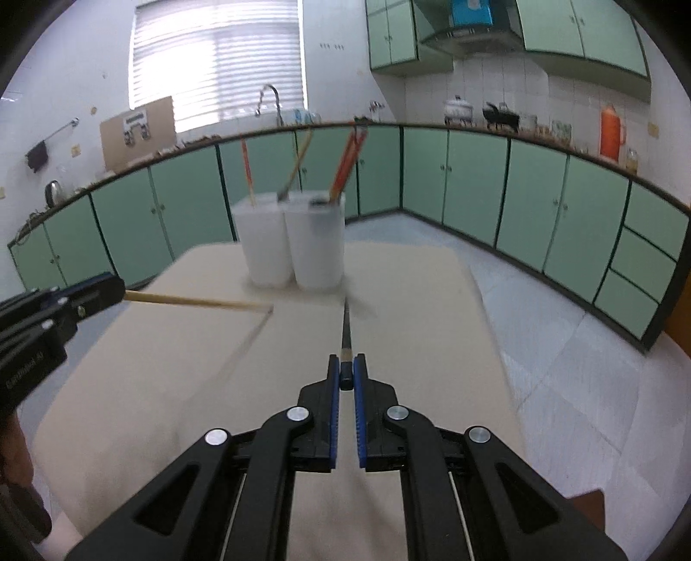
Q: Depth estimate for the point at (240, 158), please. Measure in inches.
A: It's roughly 53.4 inches from the lens.
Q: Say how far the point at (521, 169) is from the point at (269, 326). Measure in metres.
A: Looks like 1.508 metres.
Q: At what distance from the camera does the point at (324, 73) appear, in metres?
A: Close to 1.722 metres.
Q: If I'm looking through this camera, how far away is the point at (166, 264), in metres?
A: That's 1.429 metres.
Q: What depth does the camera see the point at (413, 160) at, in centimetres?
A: Depth: 183.3 centimetres.
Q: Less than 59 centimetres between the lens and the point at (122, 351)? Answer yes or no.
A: Yes.
